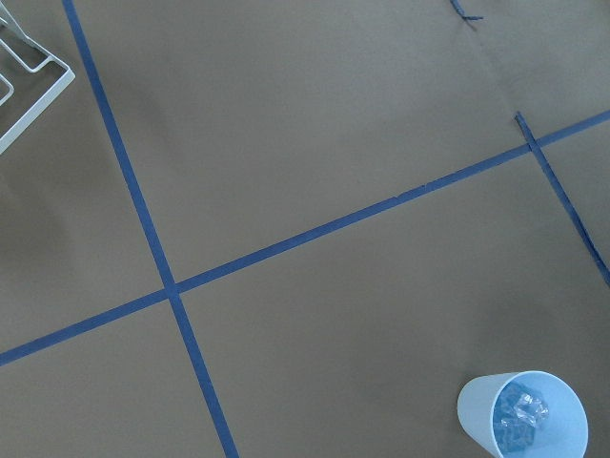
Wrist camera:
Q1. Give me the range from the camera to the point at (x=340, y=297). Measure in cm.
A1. 41.6 centimeters

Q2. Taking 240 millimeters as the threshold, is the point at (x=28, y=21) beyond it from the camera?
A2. yes

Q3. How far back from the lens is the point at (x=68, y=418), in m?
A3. 0.370 meters

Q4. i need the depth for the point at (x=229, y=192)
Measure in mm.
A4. 429 millimeters

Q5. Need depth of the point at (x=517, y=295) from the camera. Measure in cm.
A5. 43.3 centimeters

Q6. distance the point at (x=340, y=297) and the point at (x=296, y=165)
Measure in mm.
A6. 137 millimeters

